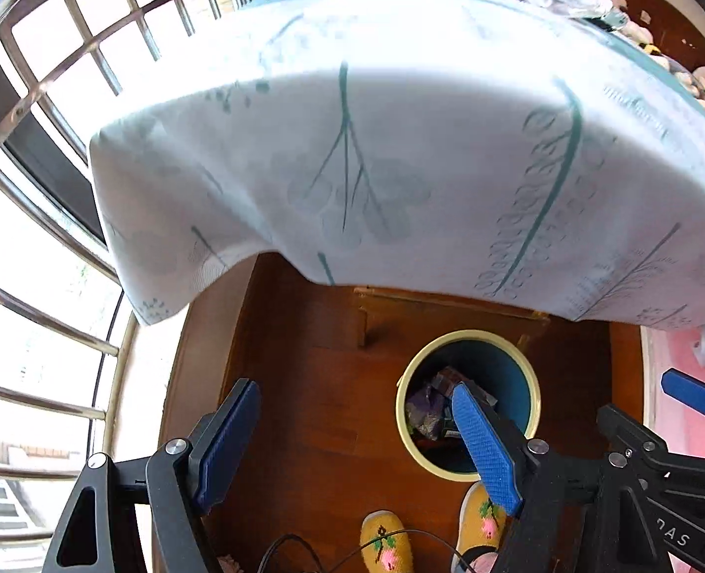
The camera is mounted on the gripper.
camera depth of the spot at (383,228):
17cm
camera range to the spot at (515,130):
9cm
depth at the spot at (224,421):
8cm
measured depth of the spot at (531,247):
16cm
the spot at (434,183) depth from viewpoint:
13cm
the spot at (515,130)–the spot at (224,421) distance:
14cm
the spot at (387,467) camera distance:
60cm
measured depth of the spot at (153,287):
24cm
